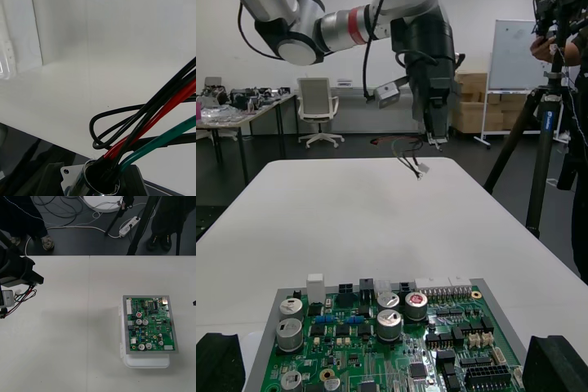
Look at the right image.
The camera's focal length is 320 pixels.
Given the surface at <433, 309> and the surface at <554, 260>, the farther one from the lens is the surface at <554, 260>.
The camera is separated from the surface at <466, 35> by 493 cm.
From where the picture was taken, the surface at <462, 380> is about 21 cm away.
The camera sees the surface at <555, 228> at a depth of 249 cm.
